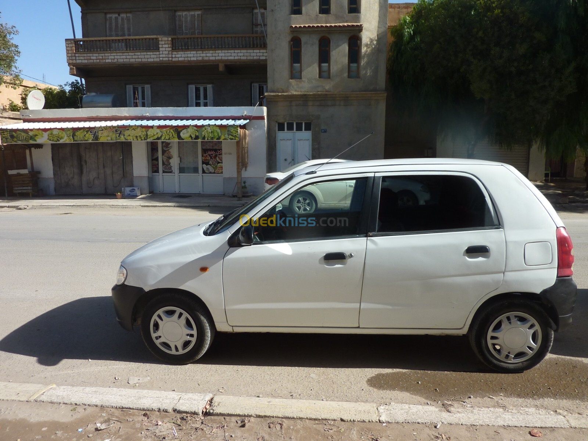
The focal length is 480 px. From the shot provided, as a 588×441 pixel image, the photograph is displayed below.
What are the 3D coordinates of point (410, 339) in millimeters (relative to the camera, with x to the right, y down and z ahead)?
(1164, 1186, 4781)

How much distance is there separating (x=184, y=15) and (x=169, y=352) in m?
22.3

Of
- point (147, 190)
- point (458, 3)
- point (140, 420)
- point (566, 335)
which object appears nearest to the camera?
point (140, 420)

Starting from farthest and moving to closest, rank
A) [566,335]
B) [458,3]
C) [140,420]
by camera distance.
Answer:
[458,3]
[566,335]
[140,420]

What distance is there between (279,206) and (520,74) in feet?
49.6

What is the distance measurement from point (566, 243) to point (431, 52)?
16.3m

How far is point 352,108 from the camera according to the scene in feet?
67.4

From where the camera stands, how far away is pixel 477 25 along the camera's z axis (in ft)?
53.7

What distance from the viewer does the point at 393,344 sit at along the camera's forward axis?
4.64 m

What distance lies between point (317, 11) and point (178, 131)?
7.89 meters

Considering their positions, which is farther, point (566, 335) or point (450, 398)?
point (566, 335)

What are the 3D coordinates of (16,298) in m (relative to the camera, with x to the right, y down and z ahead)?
(-3.54, 0.99, 6.11)

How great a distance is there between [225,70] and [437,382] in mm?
20632

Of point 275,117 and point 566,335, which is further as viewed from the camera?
point 275,117

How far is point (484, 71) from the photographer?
1659 centimetres

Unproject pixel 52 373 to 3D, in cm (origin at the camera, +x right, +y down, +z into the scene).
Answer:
(-206, 131, 409)

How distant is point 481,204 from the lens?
3.94 meters

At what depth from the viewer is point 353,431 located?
3.14 metres

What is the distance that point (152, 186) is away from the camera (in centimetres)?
2106

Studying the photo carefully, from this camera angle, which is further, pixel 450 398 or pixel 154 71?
pixel 154 71

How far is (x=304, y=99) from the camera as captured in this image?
2058cm

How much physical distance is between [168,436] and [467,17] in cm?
1744

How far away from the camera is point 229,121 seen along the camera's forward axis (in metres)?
19.0
